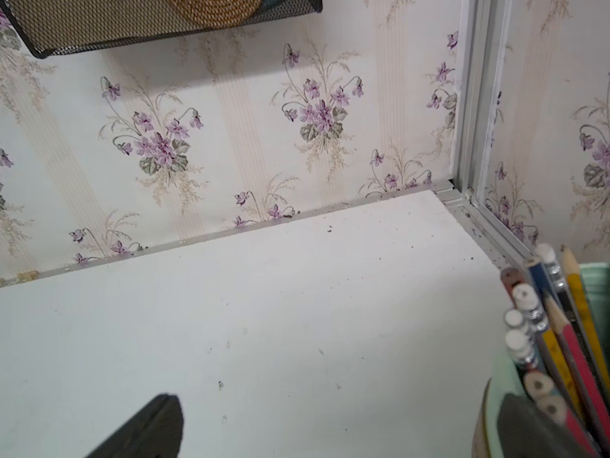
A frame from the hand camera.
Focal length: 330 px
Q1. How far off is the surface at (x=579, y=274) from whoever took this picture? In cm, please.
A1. It's 12.8 centimeters away.

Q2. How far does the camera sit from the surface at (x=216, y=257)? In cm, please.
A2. Its depth is about 45.1 centimeters.

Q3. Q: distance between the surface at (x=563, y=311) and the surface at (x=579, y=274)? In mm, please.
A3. Best guess: 16 millimeters.

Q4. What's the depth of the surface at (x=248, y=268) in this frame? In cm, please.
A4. Somewhere near 42.3 centimeters.

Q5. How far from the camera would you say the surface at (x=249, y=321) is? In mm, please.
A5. 355 millimeters from the camera.

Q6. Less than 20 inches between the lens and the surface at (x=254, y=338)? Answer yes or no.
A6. Yes.

